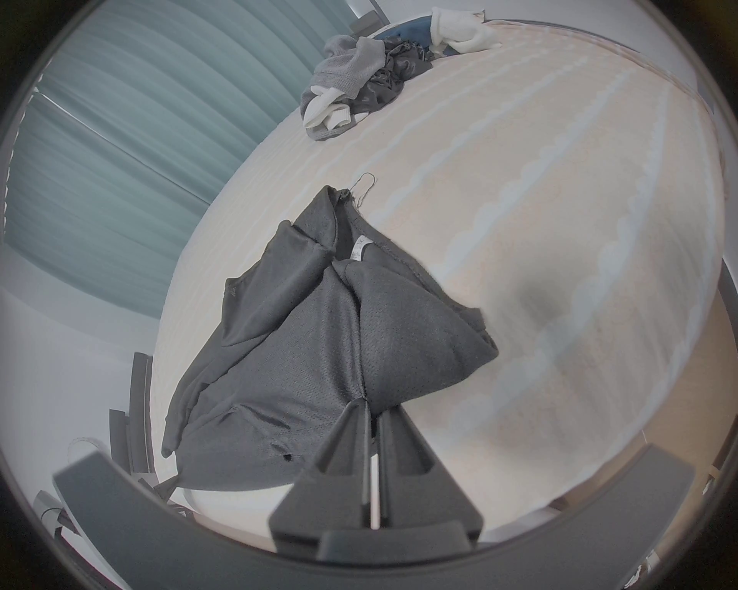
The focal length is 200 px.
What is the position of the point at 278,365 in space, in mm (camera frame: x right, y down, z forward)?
(-76, 58, 154)

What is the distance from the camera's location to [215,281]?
0.340 metres

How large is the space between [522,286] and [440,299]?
47mm

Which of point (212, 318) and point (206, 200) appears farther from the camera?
point (206, 200)

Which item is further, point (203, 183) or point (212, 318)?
point (203, 183)

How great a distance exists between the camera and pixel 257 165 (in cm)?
56.0

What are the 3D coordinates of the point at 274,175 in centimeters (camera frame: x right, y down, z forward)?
(-20.8, -26.7, 37.6)

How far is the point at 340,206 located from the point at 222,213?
0.652 meters

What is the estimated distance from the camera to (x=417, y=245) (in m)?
0.136

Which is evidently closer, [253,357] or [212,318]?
[253,357]

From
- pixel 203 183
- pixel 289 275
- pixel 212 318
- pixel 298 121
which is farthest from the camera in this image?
pixel 203 183

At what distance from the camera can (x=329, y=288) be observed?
0.451 ft

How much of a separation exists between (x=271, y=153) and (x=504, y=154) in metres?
0.659

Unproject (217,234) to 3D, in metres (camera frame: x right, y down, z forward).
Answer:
(-0.451, -0.184, 0.493)

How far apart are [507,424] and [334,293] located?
12.5cm

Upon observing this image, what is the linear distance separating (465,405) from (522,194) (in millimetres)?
136

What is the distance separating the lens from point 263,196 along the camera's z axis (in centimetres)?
35.6

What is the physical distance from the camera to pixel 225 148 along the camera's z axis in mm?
947

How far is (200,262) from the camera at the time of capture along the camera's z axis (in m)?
0.511

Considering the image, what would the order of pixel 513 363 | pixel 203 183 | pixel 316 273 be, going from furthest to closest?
pixel 203 183 > pixel 316 273 > pixel 513 363

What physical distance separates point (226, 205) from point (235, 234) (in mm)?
373

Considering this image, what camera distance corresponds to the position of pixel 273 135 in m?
0.712

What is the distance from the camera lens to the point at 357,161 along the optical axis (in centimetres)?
21.6
